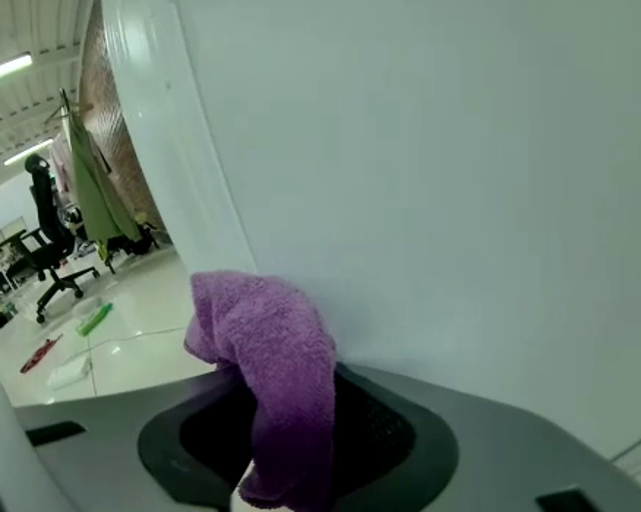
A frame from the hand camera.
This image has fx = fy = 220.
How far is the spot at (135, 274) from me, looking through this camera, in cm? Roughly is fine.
123 centimetres
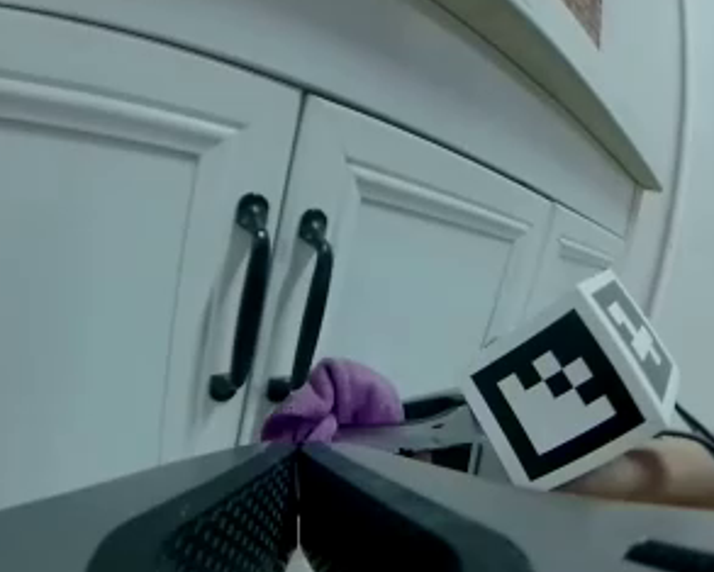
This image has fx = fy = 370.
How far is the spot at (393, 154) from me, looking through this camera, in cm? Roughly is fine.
22 centimetres
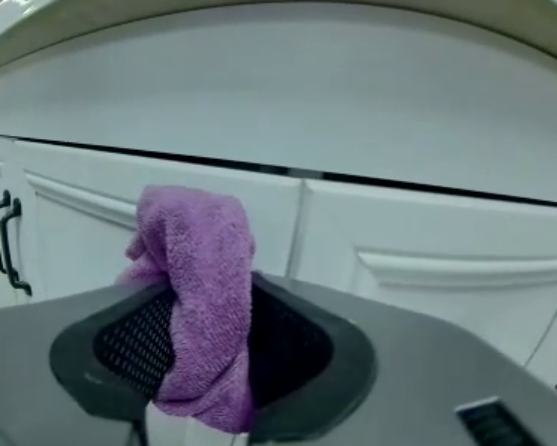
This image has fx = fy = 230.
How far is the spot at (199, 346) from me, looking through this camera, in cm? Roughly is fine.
9 centimetres
